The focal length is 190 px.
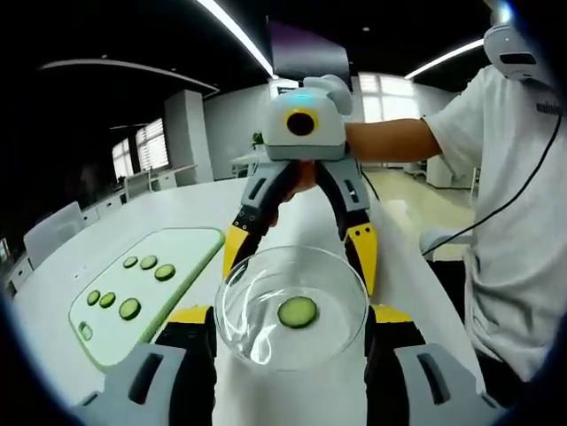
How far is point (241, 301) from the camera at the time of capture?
130mm

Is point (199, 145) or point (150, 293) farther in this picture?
point (199, 145)

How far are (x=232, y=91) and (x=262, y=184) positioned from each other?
5335 millimetres

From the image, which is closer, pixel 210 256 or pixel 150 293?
pixel 150 293

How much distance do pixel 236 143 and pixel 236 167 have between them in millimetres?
2523

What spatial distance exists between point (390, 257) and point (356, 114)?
4.792m

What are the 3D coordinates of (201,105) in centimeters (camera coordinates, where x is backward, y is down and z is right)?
(-379.4, -283.1, -224.4)

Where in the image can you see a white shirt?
(518, 203)

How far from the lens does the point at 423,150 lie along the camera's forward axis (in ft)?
0.754

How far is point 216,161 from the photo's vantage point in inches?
189.57

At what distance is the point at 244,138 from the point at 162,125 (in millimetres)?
2285

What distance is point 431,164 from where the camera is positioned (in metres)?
2.651

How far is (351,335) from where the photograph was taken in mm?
110

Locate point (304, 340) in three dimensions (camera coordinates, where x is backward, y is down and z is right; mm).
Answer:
(-116, 91, 11)

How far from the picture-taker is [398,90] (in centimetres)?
341.4

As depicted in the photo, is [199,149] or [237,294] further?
[199,149]

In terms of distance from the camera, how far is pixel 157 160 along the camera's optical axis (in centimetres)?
405.8

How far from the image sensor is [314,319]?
0.131 metres

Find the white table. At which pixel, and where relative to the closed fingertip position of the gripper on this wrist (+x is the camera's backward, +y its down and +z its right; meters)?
(159,226), offset (-0.234, -0.026, -0.297)
